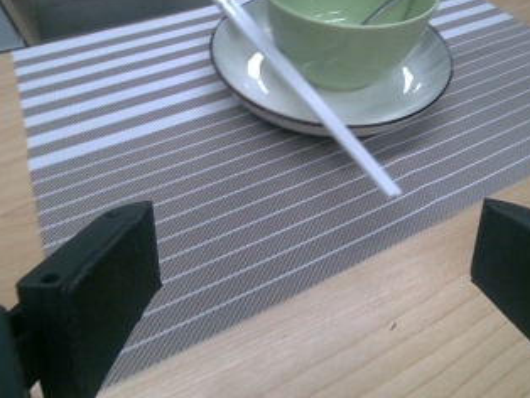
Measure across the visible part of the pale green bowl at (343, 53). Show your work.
Physical size ≈ 9.2 cm
Edges: (275, 42), (416, 42)
Size in pixels = 416 - 275 = 141 px
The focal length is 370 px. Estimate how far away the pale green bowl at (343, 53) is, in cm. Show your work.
Depth = focal length · physical size / size in pixels = 370 · 9.2 / 141 = 24.1 cm
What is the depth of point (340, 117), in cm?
26.3
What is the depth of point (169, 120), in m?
0.269
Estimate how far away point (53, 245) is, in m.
0.207
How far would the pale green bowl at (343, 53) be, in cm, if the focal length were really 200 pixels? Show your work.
Depth = focal length · physical size / size in pixels = 200 · 9.2 / 141 = 13.0 cm
